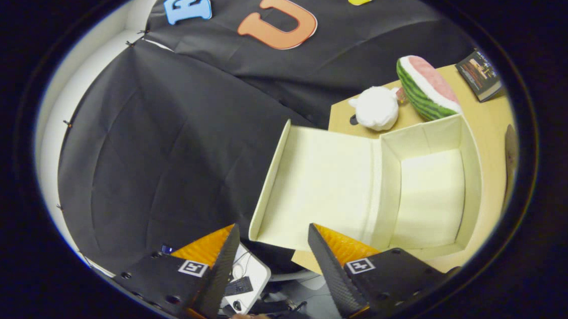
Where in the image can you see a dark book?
(479, 75)

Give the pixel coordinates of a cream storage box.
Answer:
[429, 196]

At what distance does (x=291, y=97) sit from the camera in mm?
869

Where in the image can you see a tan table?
(492, 116)

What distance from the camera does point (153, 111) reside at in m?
0.582

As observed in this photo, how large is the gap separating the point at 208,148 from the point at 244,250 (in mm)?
698

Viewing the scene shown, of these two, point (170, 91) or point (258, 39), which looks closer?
point (258, 39)

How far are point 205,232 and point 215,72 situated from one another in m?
1.035

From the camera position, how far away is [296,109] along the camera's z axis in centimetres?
94.5

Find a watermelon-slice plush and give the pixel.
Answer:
(426, 89)

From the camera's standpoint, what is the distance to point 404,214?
29.7cm

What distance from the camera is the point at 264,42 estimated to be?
544 millimetres

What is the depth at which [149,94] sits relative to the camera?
551 millimetres

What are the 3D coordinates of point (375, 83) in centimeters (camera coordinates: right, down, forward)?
(44.5, -41.2, 60.2)

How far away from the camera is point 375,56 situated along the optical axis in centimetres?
46.5

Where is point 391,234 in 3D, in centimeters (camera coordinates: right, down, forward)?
(26.8, 21.5, 29.1)

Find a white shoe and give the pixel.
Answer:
(247,280)

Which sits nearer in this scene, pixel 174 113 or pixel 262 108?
pixel 174 113

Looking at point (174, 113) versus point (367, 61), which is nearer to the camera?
point (367, 61)

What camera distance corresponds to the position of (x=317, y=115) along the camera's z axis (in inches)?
37.52

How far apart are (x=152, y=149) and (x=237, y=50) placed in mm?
716

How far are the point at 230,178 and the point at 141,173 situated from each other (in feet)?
1.647

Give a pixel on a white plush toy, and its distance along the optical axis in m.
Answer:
[376,107], 0.402 m
